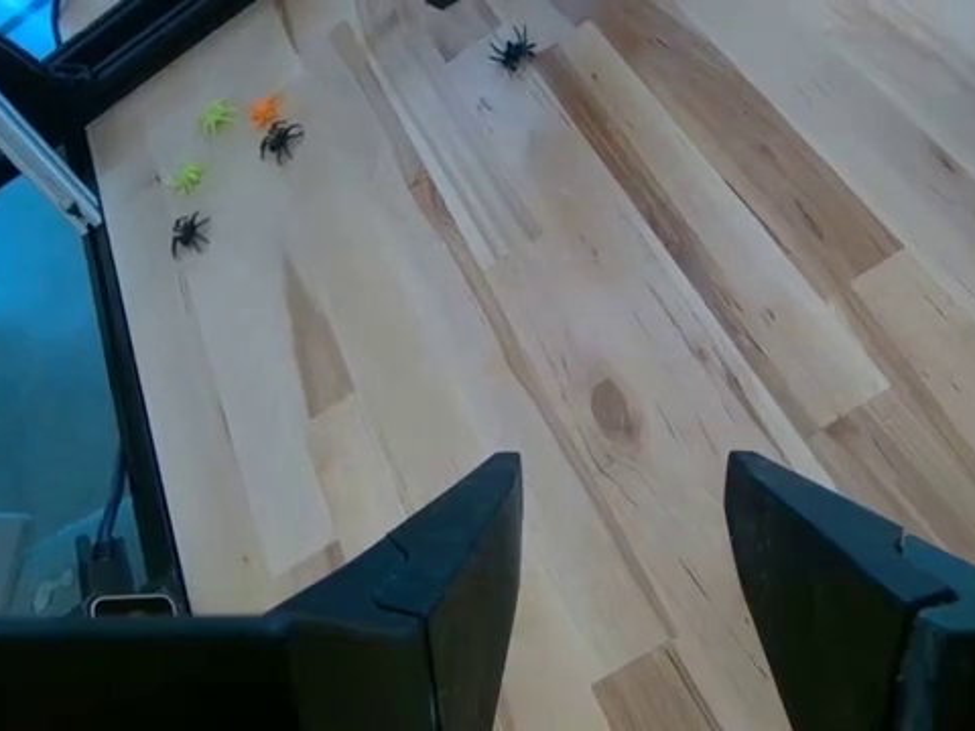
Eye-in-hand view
**Question:** Measure how far the black spider at (521,49) is from the gripper's fingertips. Roughly is fine. Reply in plain English.
**Answer:** The straight-line distance between the gripper tips and the black spider at (521,49) is 37 centimeters.

